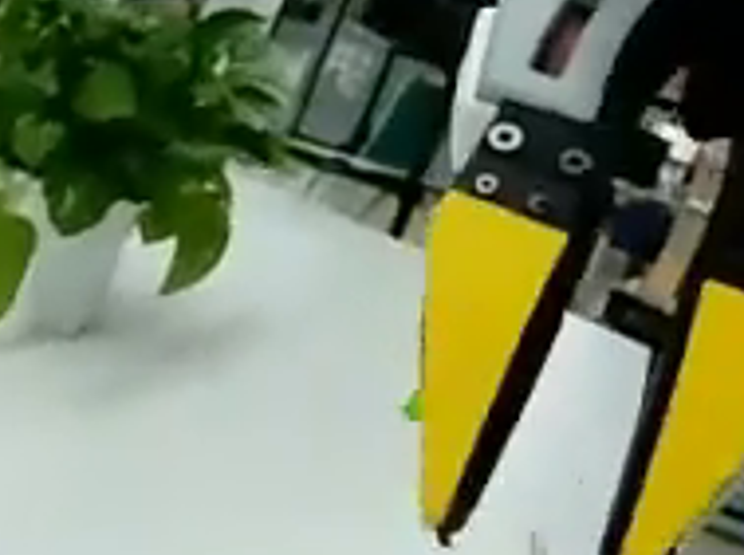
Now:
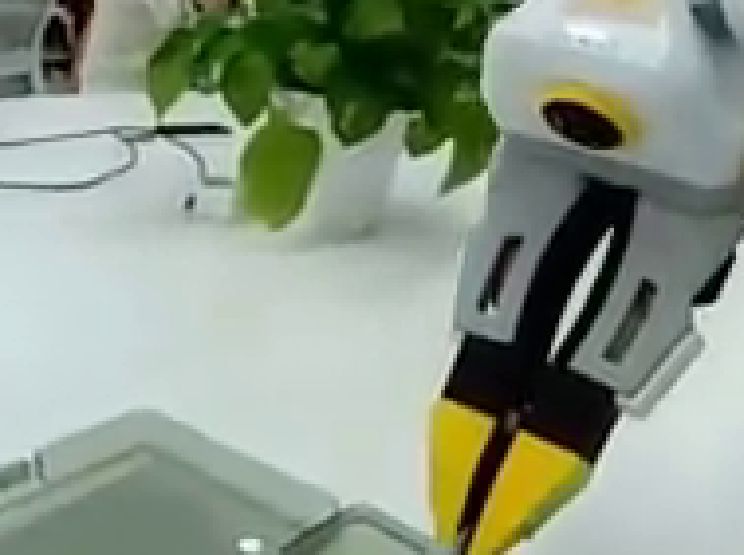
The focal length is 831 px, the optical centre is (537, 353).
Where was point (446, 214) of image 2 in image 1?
[169, 313]
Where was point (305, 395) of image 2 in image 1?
out of view
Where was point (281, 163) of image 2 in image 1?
out of view
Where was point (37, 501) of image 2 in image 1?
out of view
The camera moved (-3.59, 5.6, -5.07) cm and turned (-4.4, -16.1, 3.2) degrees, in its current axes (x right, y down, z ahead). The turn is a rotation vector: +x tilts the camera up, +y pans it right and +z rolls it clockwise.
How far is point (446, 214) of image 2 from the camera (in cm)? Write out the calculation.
Match in image 1: (169, 313)
Lens distortion: too large to triangulate
Estimated depth ≈ 91.1 cm
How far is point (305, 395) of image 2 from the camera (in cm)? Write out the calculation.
Match in image 1: out of view, so can't triangulate
Estimated depth ≈ 45.3 cm
